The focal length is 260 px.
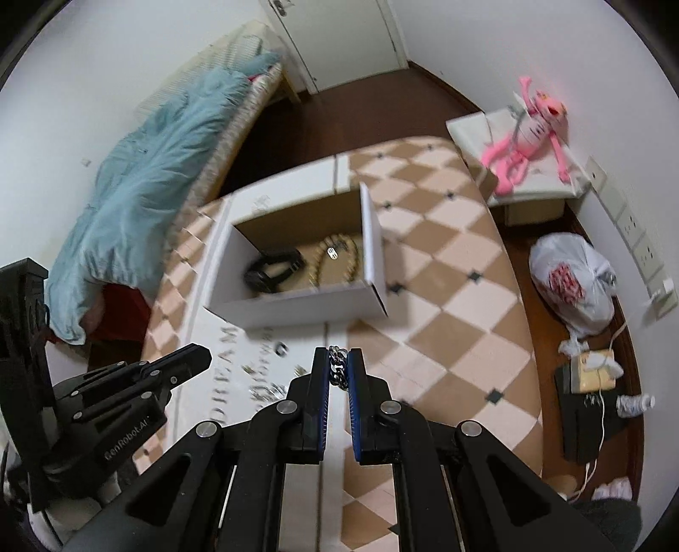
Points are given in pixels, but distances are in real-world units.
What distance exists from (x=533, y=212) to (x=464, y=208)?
512mm

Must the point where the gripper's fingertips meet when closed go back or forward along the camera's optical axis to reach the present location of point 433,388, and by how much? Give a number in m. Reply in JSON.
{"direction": "forward", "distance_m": 0.078}

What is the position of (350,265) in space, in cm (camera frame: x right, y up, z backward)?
(1.5, 2.6, -29.0)

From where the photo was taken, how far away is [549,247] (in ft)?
1.733

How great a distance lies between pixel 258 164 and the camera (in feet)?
4.826

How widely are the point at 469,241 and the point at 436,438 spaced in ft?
0.816

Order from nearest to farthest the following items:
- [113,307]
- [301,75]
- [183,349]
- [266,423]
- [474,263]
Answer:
[266,423]
[183,349]
[474,263]
[113,307]
[301,75]

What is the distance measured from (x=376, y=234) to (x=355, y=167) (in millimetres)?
184

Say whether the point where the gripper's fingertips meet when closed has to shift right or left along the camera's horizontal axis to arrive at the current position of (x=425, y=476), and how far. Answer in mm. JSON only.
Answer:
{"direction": "right", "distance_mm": 19}

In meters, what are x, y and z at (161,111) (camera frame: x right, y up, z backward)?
(-1.284, 1.290, -1.244)

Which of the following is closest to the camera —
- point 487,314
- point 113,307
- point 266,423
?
point 266,423

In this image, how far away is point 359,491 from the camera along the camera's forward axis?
0.182 meters

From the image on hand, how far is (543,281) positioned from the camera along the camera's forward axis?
0.500m

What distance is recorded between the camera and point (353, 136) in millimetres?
1264

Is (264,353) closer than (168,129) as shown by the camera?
Yes

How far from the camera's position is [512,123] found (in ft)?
2.011

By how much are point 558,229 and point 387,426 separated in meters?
0.899

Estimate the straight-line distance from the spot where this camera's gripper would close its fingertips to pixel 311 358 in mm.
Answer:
140

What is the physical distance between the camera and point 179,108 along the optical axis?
1.264 meters

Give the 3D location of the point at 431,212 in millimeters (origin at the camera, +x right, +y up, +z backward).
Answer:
(115, 92, -295)

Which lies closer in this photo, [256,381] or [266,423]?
[266,423]

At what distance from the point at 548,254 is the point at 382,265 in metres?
0.572

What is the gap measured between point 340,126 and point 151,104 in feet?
6.287

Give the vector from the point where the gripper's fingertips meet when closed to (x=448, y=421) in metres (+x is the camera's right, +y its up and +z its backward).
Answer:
(0.094, -0.077, -0.060)

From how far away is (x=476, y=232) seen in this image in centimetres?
26.0

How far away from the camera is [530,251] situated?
598 mm

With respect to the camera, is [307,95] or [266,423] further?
[307,95]
